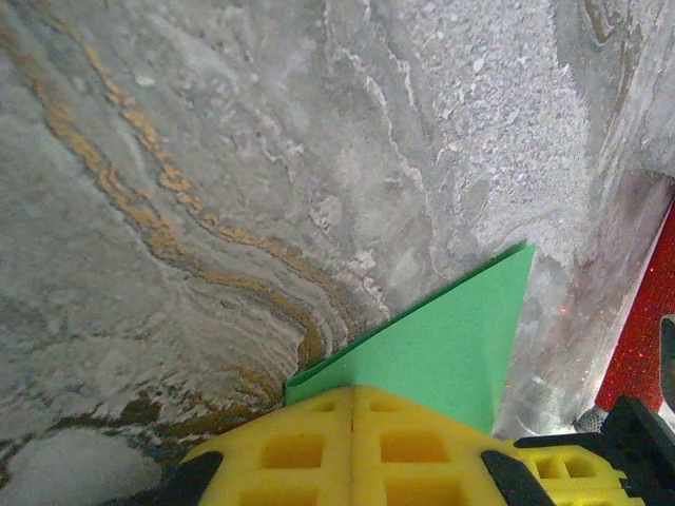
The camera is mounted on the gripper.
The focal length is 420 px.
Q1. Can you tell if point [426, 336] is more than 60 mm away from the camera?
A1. Yes.

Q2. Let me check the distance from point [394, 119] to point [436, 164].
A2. 18 mm.

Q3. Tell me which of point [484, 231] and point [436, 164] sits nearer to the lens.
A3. Point [436, 164].

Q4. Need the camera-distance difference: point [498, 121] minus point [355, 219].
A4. 24 mm.

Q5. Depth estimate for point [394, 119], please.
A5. 75 mm.

